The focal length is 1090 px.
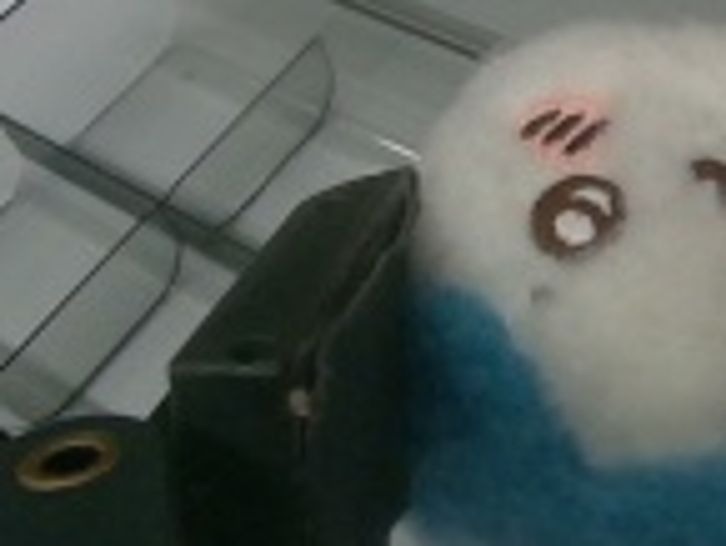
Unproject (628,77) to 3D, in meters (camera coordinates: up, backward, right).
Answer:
(0.015, -0.079, 0.020)

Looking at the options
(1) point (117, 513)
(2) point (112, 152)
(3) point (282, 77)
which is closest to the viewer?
(1) point (117, 513)

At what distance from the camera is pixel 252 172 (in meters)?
0.29

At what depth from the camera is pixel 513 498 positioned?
77mm

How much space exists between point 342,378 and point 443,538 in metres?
0.02

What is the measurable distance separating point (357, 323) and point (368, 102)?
0.22 meters

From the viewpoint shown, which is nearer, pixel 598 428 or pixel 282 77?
pixel 598 428

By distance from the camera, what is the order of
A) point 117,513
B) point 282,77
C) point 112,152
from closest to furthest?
point 117,513
point 282,77
point 112,152

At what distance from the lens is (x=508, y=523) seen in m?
0.08

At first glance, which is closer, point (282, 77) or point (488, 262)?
point (488, 262)

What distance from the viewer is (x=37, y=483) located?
70 millimetres

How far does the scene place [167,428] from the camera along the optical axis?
0.07 meters

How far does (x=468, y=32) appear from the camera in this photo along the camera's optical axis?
0.828ft

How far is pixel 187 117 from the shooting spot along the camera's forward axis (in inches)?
12.63

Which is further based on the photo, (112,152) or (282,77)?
(112,152)

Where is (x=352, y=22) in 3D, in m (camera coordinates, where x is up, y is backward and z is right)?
(0.062, -0.272, -0.002)

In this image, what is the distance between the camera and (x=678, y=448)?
0.07 m

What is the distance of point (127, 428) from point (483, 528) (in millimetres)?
25

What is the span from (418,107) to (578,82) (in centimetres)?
20.4

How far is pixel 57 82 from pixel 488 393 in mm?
258

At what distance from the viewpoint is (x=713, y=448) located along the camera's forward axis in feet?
0.22

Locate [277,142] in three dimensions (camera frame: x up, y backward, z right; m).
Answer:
(0.034, -0.294, -0.021)
